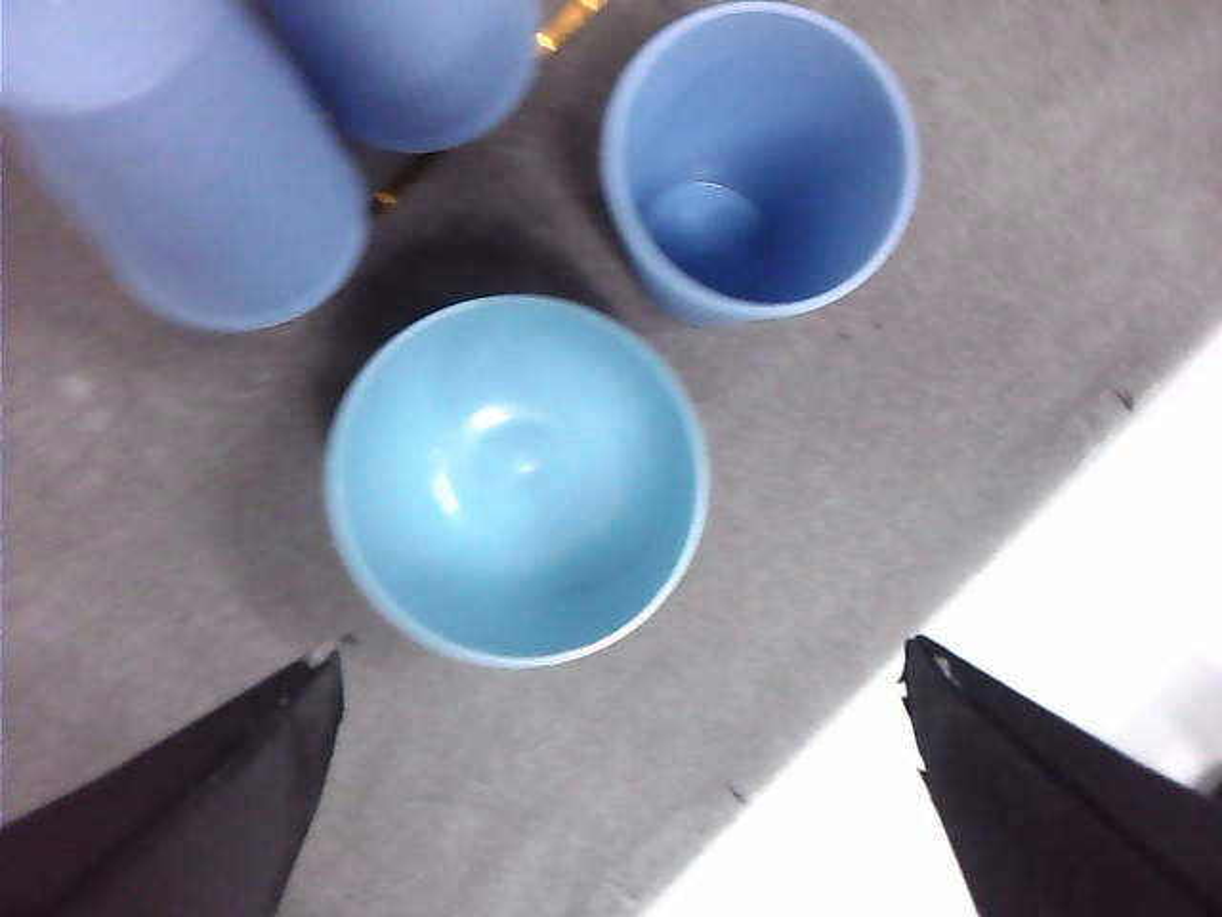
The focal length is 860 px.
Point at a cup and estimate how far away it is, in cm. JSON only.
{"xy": [760, 157], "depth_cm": 30.3}
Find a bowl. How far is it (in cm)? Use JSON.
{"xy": [516, 486], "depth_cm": 32.6}
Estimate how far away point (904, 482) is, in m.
0.343
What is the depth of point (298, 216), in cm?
25.2
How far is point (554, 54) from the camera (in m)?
0.335
